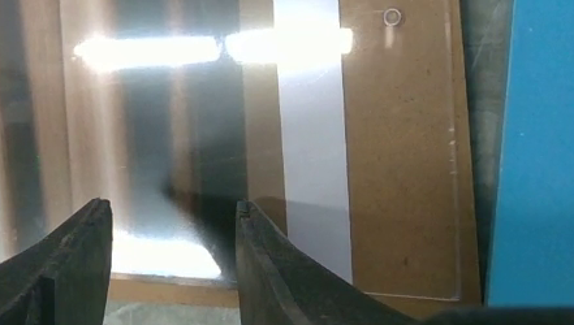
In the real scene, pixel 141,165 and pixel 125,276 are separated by 4 centimeters, point to point.
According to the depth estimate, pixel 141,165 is 16 centimeters from the camera.
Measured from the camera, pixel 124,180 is 17 centimeters away.
